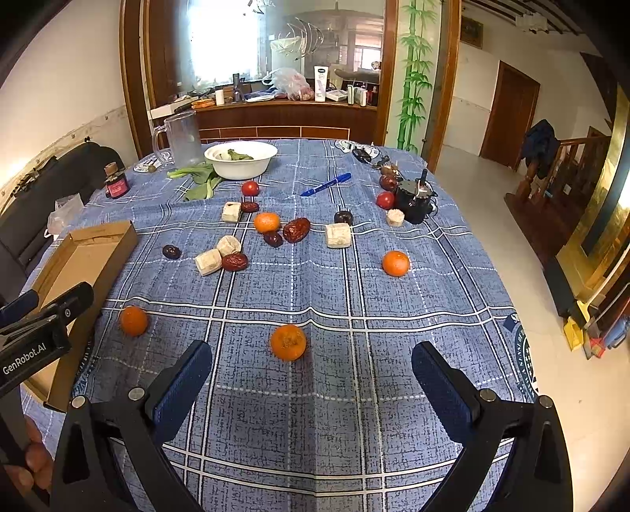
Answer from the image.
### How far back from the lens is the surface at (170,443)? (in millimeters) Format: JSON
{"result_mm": 144}

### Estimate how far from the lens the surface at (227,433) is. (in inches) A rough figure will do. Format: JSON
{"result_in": 6}

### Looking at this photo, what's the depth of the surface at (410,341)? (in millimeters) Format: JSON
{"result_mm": 224}

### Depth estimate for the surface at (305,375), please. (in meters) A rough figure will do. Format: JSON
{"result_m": 0.20}

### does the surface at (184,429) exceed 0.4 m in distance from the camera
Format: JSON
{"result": false}

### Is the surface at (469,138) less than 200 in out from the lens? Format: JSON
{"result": true}

